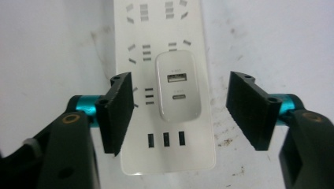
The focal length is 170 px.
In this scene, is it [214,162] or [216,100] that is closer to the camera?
[214,162]

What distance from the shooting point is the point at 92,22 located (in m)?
0.203

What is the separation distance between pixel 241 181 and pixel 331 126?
136mm

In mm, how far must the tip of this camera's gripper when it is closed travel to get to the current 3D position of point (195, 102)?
49

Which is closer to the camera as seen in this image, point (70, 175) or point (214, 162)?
point (70, 175)

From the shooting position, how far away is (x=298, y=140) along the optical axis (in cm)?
6.4

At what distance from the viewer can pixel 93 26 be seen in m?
0.202

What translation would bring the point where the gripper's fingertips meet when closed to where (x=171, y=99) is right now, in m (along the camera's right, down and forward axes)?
(-0.005, -0.002, 0.047)

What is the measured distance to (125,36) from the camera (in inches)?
6.64

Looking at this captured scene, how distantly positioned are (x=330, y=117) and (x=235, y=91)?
0.155 metres

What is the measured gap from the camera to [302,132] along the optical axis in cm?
6.3

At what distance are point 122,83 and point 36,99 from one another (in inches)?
6.27

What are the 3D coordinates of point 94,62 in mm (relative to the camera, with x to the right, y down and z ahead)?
(-84, -37, 197)

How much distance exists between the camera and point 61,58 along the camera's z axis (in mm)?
199

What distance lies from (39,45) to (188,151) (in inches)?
8.21

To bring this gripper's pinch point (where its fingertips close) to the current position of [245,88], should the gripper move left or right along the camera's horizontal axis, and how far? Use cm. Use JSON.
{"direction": "right", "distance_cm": 3.4}

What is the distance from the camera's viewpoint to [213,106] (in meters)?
0.186

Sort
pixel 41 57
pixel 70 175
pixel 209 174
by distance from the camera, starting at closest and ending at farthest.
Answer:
pixel 70 175 < pixel 209 174 < pixel 41 57

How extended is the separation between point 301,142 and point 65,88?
213 mm

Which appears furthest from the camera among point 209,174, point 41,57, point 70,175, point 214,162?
point 41,57

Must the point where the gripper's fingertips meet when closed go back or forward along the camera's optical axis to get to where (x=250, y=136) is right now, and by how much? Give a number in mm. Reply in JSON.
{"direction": "back", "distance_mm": 23}

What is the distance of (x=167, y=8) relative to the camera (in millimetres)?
170

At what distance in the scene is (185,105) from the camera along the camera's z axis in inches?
6.22

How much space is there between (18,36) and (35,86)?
0.221 ft

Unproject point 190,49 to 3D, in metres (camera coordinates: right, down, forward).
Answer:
(0.023, -0.043, 0.164)

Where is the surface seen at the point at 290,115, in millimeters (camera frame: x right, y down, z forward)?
(54, 9, 75)

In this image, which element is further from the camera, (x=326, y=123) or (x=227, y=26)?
(x=227, y=26)
